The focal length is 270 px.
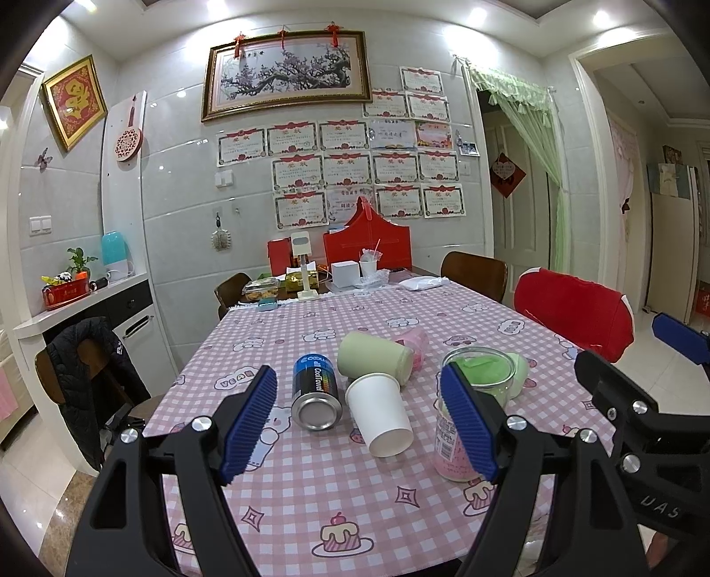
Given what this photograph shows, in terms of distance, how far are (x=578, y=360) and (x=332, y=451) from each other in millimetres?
293

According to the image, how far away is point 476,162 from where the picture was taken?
4.892 feet

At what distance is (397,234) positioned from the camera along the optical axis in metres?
1.310

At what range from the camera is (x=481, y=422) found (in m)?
0.077

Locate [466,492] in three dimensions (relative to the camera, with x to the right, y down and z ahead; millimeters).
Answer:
(113, 203, 214)

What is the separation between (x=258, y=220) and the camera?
53.74 inches

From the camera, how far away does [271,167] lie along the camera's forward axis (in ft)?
4.273

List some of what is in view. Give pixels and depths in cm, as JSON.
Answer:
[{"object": "white paper cup", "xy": [382, 417], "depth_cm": 28.3}, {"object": "pale green tumbler", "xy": [374, 357], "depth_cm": 40.8}, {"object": "blue can", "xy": [317, 393], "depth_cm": 32.2}]

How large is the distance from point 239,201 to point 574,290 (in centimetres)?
153.3

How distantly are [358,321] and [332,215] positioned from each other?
883mm

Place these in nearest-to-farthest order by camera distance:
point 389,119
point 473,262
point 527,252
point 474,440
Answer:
point 474,440 → point 473,262 → point 389,119 → point 527,252

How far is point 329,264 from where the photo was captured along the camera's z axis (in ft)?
4.345

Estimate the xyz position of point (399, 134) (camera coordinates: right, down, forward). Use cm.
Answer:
(24.4, -93.7, 137.1)

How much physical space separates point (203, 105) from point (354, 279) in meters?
1.341

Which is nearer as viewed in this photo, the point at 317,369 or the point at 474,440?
the point at 474,440

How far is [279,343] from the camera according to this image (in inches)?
24.67

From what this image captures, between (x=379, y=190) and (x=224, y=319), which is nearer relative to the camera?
(x=224, y=319)

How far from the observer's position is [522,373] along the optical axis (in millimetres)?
333
